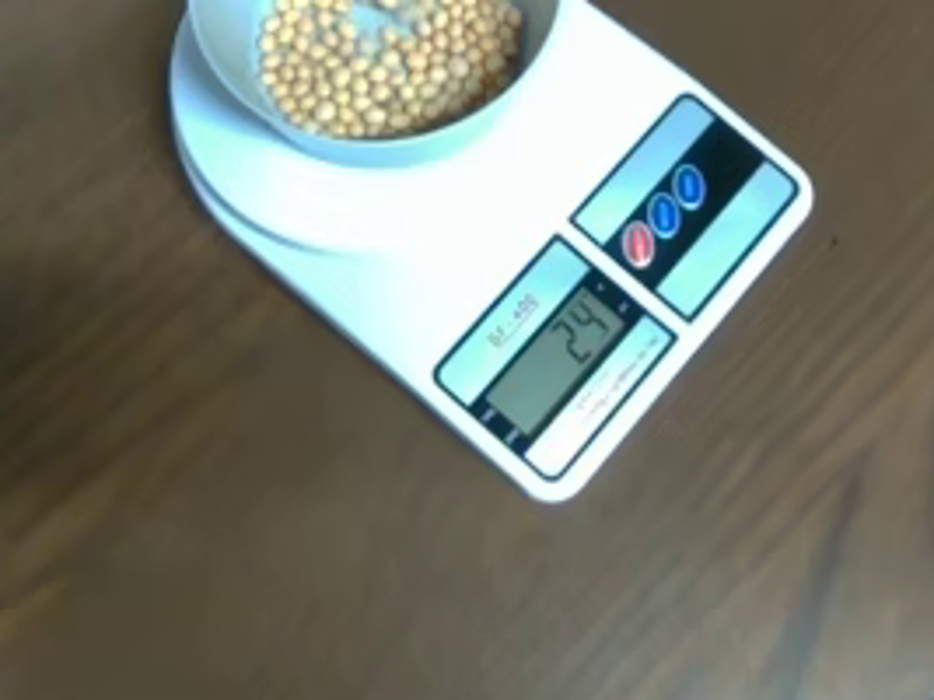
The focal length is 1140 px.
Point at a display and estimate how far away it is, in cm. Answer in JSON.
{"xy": [529, 390], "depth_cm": 38.3}
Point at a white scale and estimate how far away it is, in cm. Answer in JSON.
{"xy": [529, 267], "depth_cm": 39.4}
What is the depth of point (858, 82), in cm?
43.9
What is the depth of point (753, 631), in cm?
37.4
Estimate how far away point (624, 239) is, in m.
0.399
